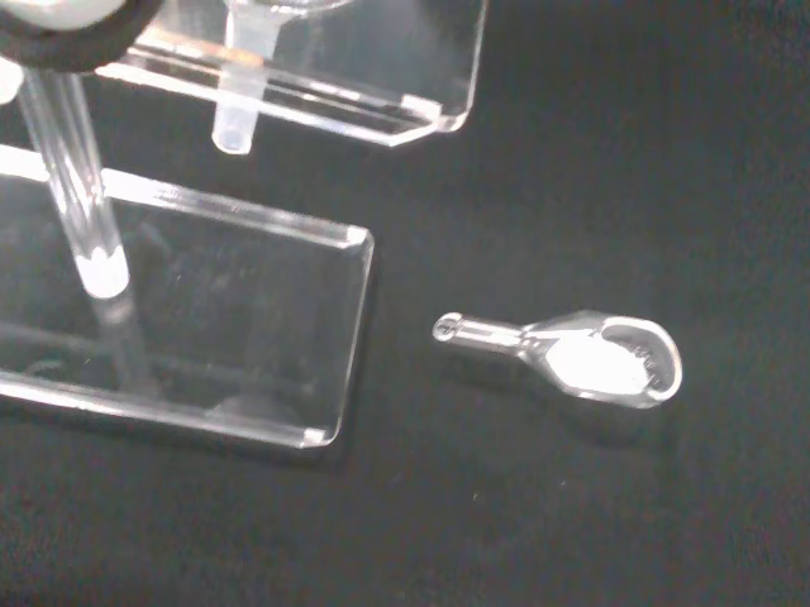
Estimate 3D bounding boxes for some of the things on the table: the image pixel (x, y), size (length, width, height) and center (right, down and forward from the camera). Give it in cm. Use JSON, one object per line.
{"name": "glass weighing funnel", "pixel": [627, 362], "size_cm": [10.3, 3.2, 2.4], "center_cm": [6.5, 2.0, 32.4]}

